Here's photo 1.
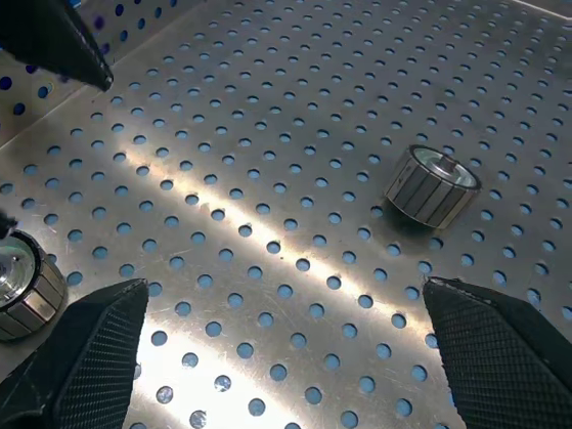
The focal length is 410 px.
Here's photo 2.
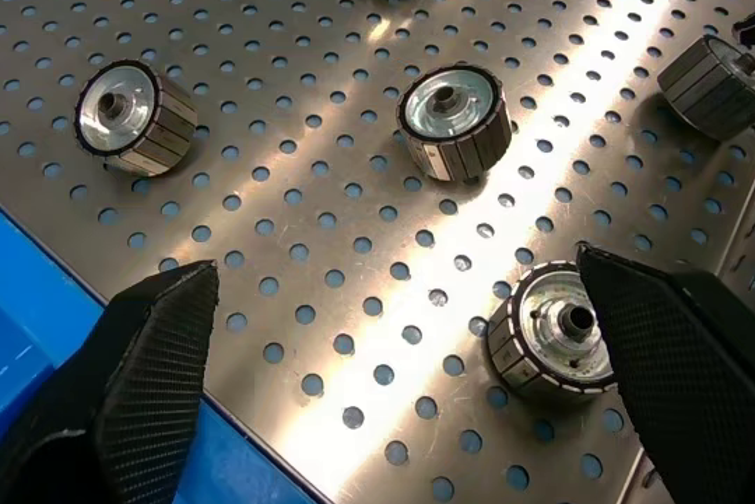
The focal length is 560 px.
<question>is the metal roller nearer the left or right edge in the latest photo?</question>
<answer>Left</answer>
